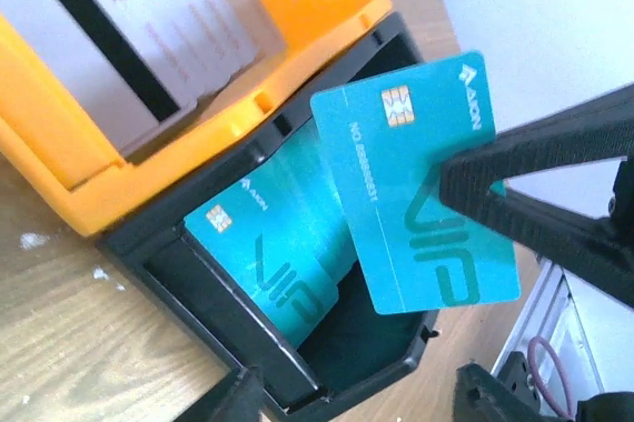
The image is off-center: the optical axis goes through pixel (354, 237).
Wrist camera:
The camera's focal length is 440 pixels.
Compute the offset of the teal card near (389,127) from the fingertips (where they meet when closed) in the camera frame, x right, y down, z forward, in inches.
0.4, -2.7, 1.5

